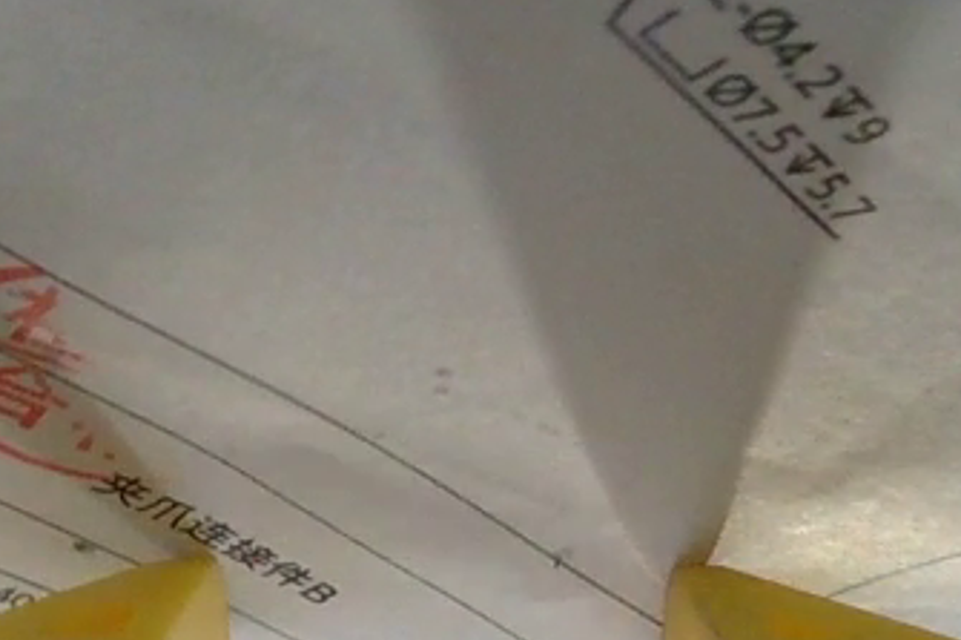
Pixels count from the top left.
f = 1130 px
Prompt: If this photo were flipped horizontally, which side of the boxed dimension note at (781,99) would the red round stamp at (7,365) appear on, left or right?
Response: Right

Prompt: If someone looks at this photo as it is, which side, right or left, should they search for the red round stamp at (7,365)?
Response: Left

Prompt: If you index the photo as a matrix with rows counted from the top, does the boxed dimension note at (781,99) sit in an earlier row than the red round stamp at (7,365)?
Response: Yes

